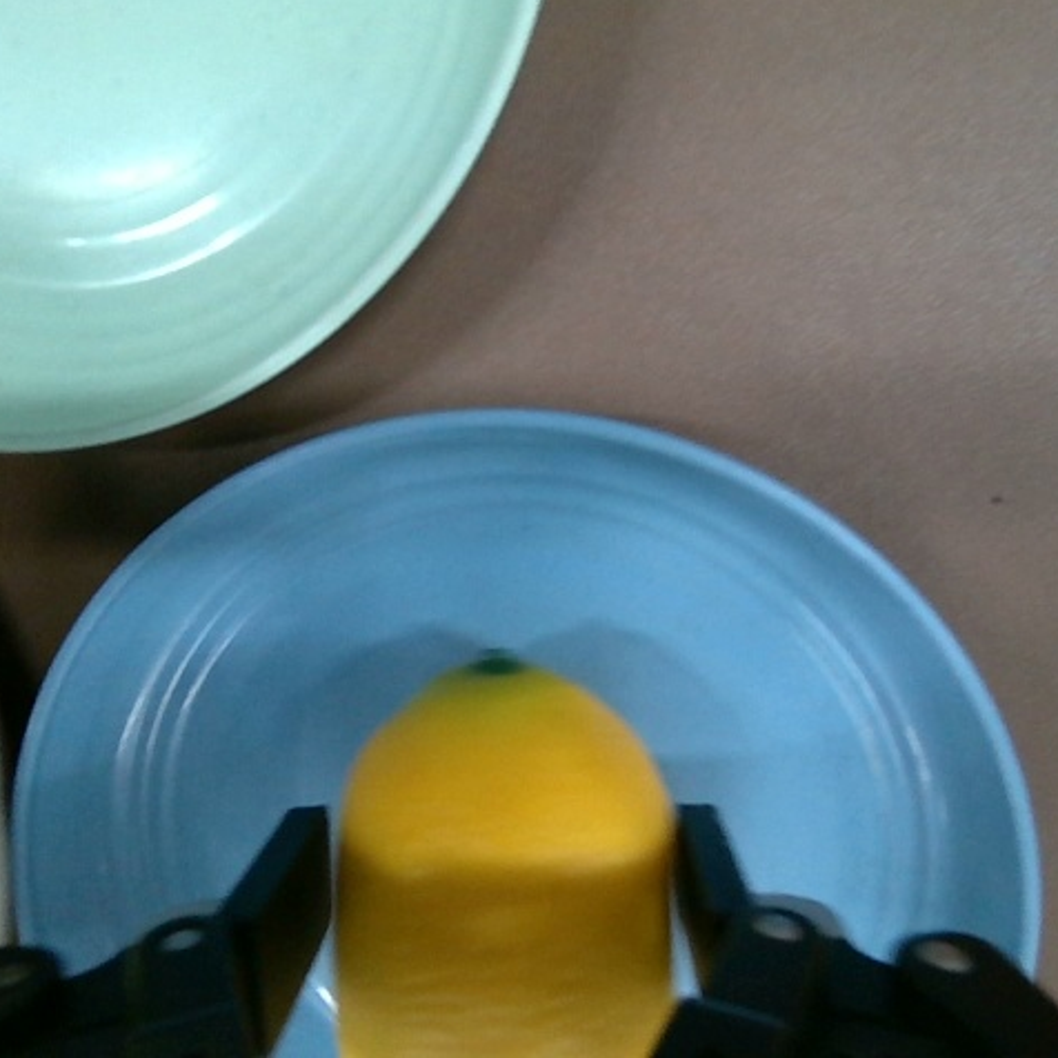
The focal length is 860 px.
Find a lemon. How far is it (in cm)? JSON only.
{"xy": [503, 845], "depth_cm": 12.8}
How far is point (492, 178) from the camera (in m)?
0.161
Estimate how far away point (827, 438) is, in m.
0.165
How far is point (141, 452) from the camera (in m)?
0.180
